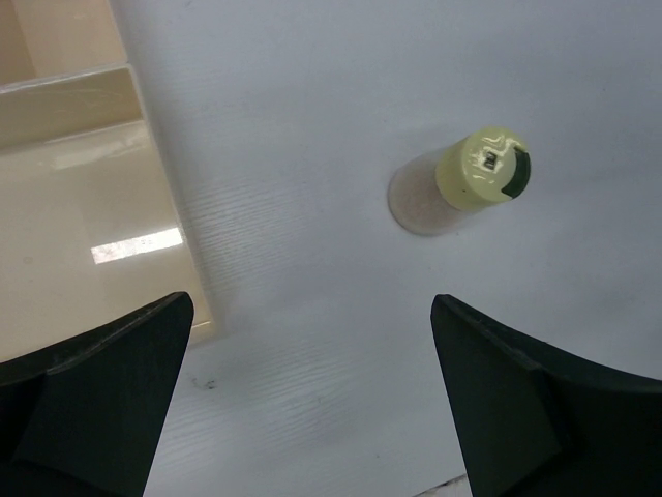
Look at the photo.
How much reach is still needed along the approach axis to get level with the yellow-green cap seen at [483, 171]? About 0.103 meters
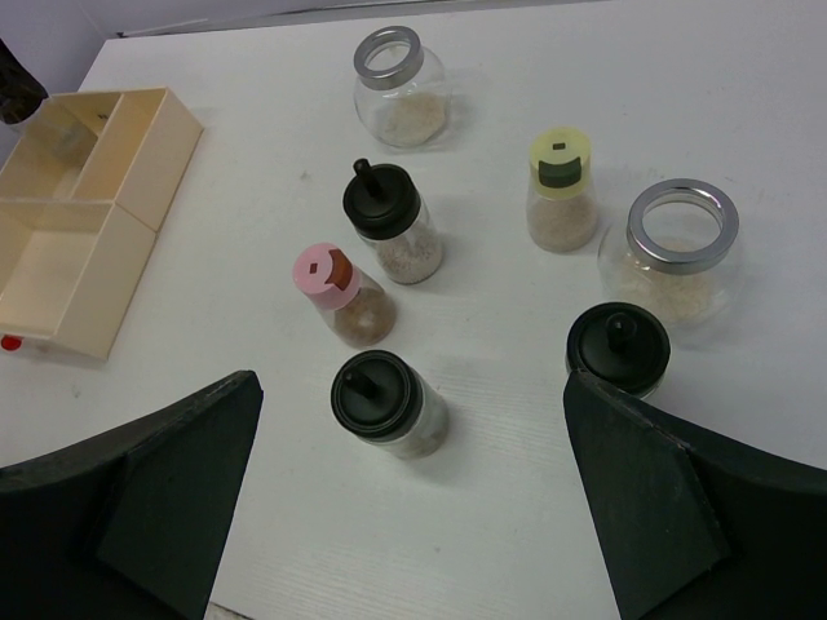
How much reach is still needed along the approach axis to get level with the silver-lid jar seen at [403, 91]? About 0.404 meters
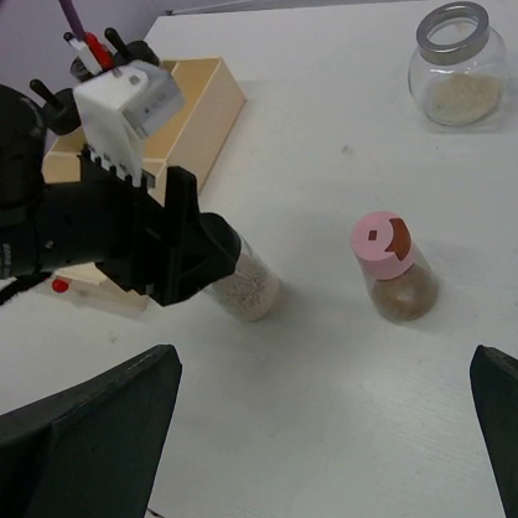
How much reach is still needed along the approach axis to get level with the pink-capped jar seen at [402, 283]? About 0.192 meters
